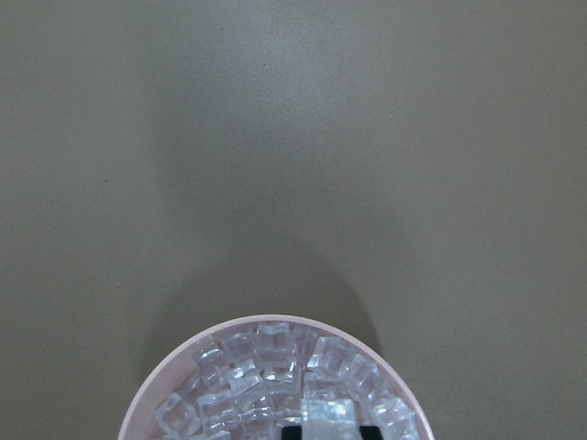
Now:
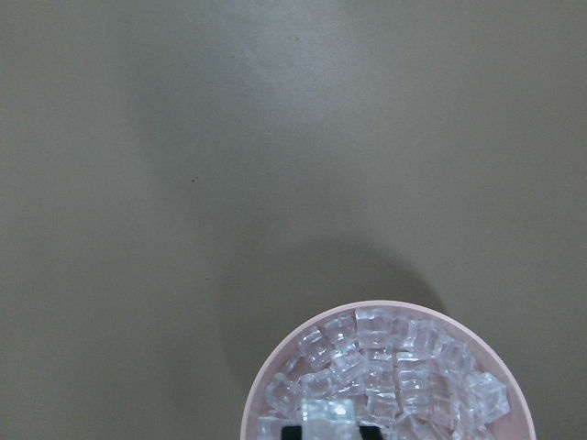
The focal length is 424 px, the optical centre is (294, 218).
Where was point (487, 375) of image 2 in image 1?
[399, 400]
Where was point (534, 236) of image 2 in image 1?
[468, 244]
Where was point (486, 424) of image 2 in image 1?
out of view
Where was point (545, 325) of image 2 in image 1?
[479, 343]
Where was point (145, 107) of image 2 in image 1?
[58, 101]
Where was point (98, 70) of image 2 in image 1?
[11, 61]
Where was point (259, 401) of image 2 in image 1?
[144, 425]
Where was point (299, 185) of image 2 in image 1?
[219, 187]
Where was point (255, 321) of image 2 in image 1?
[167, 334]
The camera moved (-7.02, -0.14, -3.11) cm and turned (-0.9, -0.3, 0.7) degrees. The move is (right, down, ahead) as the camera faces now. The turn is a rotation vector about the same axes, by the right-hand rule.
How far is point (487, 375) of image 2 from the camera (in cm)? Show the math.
Same point in image 1: (399, 400)
Lens distortion: small
Corrected for the turn = (399, 400) rotated by (0.9, 0.3, -0.7) degrees = (403, 391)
Shift in x = 403 - 487 = -84 px
Pixels from centre = 403 - 294 = 109 px
Depth = (focal length * move right - pixels from centre * move ahead) / shift = (424 * (-7.02) - 109 * (-3.11)) / (-84) = (-2976.48 - (-338.99)) / (-84) = -2637.49 / (-84) = 31.4 cm
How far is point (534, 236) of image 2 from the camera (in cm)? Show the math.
Same point in image 1: (468, 244)
Lens distortion: small
Corrected for the turn = (468, 244) rotated by (0.9, 0.3, -0.7) degrees = (471, 235)
Shift in x = 471 - 534 = -63 px
Pixels from centre = 471 - 294 = 177 px
Depth = (focal length * move right - pixels from centre * move ahead) / shift = (424 * (-7.02) - 177 * (-3.11)) / (-63) = (-2976.48 - (-550.47)) / (-63) = -2426.01 / (-63) = 38.5 cm
